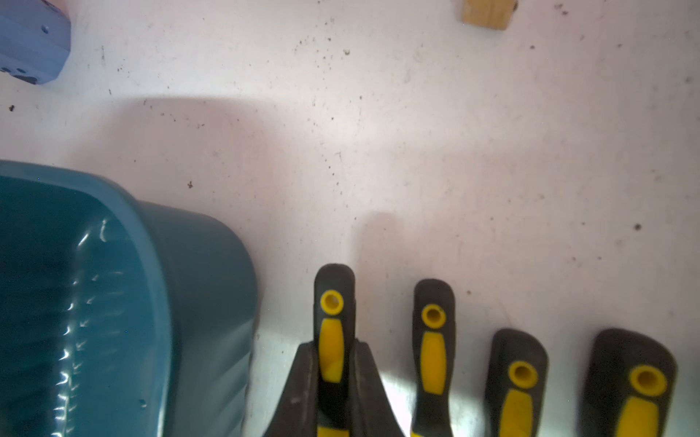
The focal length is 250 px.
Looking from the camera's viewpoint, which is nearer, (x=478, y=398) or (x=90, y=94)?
(x=478, y=398)

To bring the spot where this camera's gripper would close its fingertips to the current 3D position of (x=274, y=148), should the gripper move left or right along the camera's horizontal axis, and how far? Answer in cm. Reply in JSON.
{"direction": "left", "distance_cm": 3.8}

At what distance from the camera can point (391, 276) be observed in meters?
0.11

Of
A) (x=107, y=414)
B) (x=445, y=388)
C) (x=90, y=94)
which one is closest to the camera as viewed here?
(x=445, y=388)

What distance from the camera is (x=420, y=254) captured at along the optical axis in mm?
110

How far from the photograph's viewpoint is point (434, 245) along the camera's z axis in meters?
0.11

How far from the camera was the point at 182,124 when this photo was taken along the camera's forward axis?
156 millimetres

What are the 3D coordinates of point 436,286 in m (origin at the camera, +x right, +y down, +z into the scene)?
(0.037, 0.025, 0.096)

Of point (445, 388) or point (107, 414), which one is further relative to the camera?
point (107, 414)

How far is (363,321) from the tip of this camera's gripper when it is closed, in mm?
23

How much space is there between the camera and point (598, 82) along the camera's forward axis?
96mm

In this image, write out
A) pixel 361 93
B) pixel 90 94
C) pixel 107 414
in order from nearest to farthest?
pixel 361 93
pixel 107 414
pixel 90 94

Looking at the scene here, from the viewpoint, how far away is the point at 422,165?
0.11 metres

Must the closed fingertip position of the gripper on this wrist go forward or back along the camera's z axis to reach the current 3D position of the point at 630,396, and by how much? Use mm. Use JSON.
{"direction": "back", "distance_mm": 18}

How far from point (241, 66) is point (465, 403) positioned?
7.71 inches

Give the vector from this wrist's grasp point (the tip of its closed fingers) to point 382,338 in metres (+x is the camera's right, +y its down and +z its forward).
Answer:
(0.018, 0.001, 0.018)

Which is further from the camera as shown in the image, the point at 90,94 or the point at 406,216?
the point at 90,94

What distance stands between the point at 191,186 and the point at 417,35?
14.7 cm

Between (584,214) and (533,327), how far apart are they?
45 millimetres

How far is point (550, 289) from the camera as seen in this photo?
0.314 feet

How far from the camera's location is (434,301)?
9.4 centimetres

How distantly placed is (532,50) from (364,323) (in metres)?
0.13

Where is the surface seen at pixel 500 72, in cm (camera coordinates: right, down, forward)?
(6.9, -5.9, 10.6)

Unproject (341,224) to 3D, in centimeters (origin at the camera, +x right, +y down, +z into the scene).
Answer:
(0.0, 0.3, 12.2)

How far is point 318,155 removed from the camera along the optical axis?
0.13 m

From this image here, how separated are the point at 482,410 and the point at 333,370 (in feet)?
0.22

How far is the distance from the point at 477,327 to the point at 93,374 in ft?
0.78
